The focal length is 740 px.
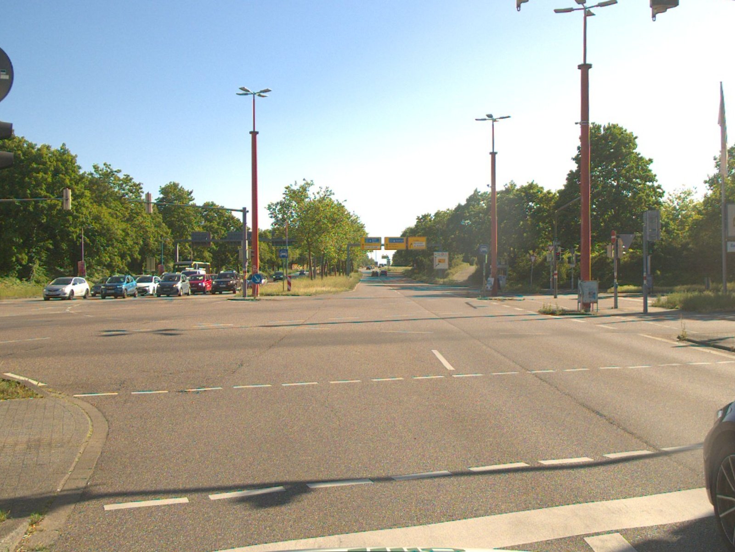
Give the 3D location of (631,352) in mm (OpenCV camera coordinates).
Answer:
(5395, 1480, 15179)

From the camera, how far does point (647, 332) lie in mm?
19640

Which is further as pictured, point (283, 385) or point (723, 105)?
point (723, 105)

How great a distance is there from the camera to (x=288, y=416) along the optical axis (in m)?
8.50

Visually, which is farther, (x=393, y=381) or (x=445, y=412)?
(x=393, y=381)

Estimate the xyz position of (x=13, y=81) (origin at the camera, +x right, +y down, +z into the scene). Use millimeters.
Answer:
(-3230, -1686, 6747)

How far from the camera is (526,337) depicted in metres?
18.2

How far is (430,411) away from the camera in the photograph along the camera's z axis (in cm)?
859

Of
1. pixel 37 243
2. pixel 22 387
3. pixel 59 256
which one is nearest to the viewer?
pixel 22 387

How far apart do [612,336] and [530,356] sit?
16.7 ft

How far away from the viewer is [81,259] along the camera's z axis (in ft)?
256

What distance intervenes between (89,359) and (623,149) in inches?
2312

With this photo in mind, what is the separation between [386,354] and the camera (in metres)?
14.5

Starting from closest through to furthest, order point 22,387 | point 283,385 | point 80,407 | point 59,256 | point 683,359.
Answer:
point 80,407 → point 22,387 → point 283,385 → point 683,359 → point 59,256

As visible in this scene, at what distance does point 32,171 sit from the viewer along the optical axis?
210 feet

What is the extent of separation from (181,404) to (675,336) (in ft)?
46.3

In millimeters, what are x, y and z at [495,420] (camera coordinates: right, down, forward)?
(1386, 1483, 8016)

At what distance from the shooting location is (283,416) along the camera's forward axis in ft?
27.7

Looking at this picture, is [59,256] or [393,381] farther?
[59,256]

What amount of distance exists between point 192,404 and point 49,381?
3242mm

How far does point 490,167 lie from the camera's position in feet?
181

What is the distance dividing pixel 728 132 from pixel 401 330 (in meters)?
23.3

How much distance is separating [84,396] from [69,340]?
8.33 metres
